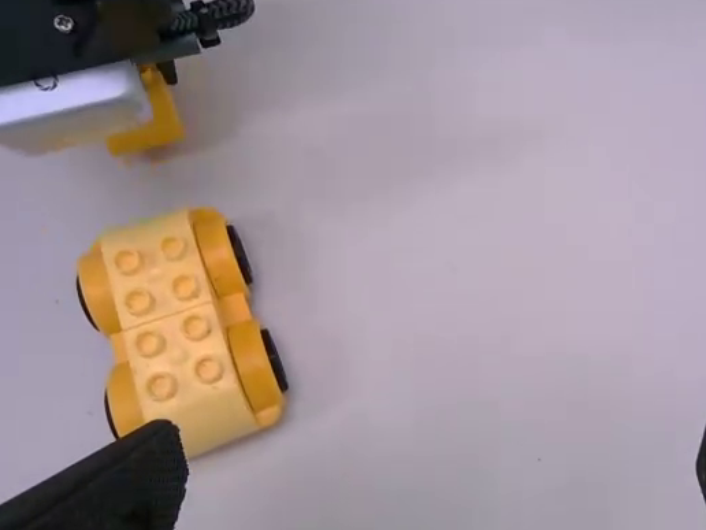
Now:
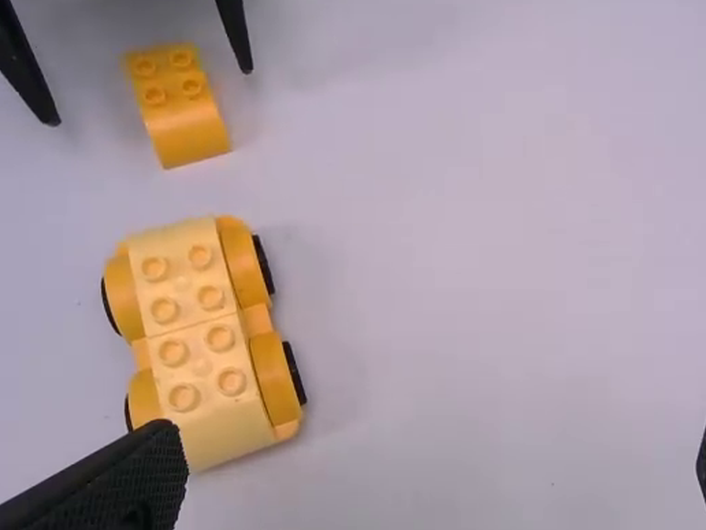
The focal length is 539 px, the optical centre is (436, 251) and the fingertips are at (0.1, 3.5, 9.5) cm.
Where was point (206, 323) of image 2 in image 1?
[181, 313]
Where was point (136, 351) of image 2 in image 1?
[114, 344]
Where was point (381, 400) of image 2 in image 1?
[363, 383]
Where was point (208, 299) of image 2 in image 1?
[182, 289]
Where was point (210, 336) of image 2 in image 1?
[185, 325]
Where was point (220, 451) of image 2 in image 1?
[204, 439]
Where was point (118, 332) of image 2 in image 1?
[95, 326]
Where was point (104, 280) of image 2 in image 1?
[79, 275]
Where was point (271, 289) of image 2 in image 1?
[248, 278]
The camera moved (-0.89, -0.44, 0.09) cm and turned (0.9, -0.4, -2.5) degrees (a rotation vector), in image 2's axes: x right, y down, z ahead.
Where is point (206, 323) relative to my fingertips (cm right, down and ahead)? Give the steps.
In image 1: (181, 313)
Lens distortion: small
Corrected for the turn = (181, 313) rotated by (-0.9, 0.4, 2.5) degrees = (183, 310)
Parallax in x = 183 - 206 = -23 px
Pixels from centre = 183 - 436 = -253 px
Depth = (focal length * move right - pixels from centre * move ahead) / parallax = (539 * (-0.89) - (-253) * 0.09) / (-23) = (-479.71 - (-22.77)) / (-23) = -456.94 / (-23) = 19.9 cm
Right of the camera = (x - centre x) * depth / focal length = (206 - 436) * 19.9 / 539 = -8.5 cm
Down from the camera = (y - centre y) * depth / focal length = (323 - 251) * 19.9 / 539 = 2.7 cm
Offset = (right, down, depth) - fingertips = (-8.5, 2.7, 19.9) - (0.1, 3.5, 9.5) = (-8.6, -0.8, 10.4) cm
Is that point where the fingertips would close? no
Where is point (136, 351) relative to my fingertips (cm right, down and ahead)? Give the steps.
In image 1: (114, 344)
Lens distortion: small
Corrected for the turn = (114, 344) rotated by (-0.9, 0.4, 2.5) degrees = (114, 338)
Parallax in x = 114 - 136 = -22 px
Pixels from centre = 114 - 436 = -322 px
Depth = (focal length * move right - pixels from centre * move ahead) / parallax = (539 * (-0.89) - (-322) * 0.09) / (-22) = (-479.71 - (-28.98)) / (-22) = -450.73 / (-22) = 20.5 cm
Right of the camera ~ -11.6 cm
Down from the camera ~ 3.8 cm
Offset = (right, down, depth) - fingertips = (-11.6, 3.8, 20.5) - (0.1, 3.5, 9.5) = (-11.7, 0.3, 11.0) cm
Is that point where the fingertips would close? no
